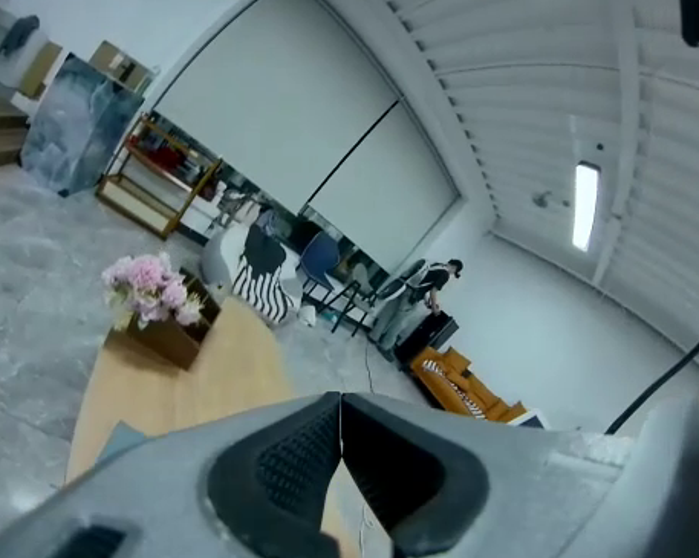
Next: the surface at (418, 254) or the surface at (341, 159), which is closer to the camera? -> surface at (341, 159)
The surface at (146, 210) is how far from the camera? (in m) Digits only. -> 1.34
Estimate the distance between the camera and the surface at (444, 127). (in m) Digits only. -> 2.34
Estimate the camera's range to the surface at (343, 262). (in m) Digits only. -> 3.10
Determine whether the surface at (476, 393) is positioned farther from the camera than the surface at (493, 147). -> Yes
